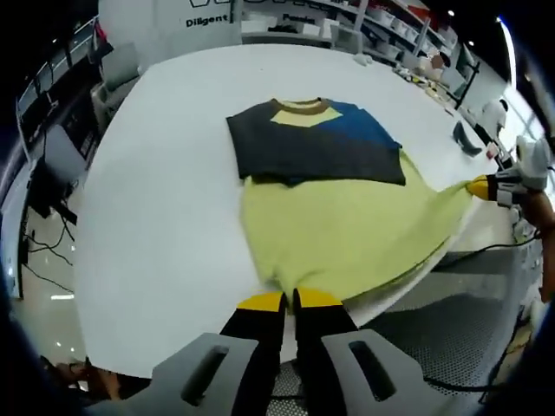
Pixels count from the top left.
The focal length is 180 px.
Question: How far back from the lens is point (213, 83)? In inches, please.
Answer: 15.6 in.

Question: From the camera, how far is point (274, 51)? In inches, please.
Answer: 24.6 in.

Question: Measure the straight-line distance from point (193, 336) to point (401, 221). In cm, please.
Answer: 32.1 cm.

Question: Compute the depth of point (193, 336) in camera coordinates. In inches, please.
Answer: 5.8 in.

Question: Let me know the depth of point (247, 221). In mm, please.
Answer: 219 mm.

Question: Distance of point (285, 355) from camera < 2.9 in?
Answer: No.

